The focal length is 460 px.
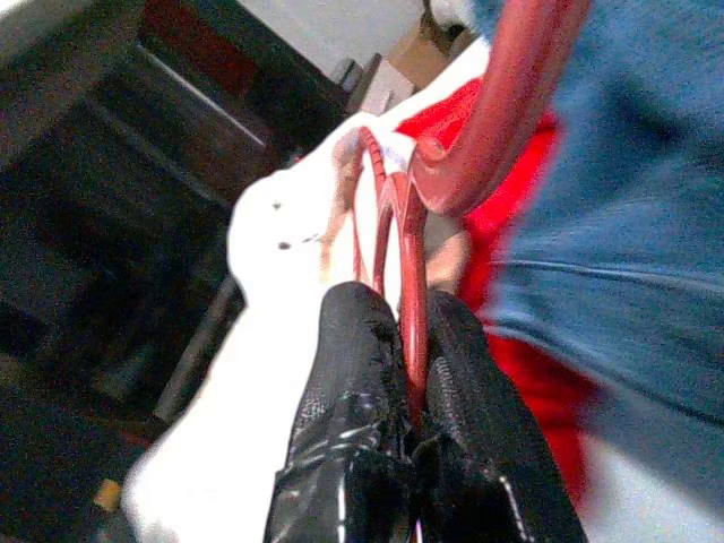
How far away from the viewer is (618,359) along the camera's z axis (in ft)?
0.44

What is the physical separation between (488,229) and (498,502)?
0.19 metres

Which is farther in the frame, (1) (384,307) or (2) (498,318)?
(2) (498,318)

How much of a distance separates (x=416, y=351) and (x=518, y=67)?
45 millimetres

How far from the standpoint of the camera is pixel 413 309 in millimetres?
78

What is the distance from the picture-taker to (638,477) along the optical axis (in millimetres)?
162

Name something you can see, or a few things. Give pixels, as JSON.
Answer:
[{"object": "thin red hanger", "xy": [402, 225]}]

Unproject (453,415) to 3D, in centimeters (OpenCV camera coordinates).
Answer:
(1.2, 2.1, 6.3)

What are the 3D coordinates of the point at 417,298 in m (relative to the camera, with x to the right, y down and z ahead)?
(0.009, 0.006, 0.079)

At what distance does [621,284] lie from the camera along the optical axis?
0.14 metres

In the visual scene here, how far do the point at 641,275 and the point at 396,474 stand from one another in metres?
0.11

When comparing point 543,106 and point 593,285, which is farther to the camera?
point 593,285

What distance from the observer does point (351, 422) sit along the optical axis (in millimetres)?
58

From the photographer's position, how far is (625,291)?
0.14 metres

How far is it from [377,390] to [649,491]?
148mm

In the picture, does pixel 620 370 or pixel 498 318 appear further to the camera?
pixel 498 318

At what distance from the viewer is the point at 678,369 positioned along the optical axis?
4.95 inches

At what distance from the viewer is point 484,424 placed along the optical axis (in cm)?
6.1
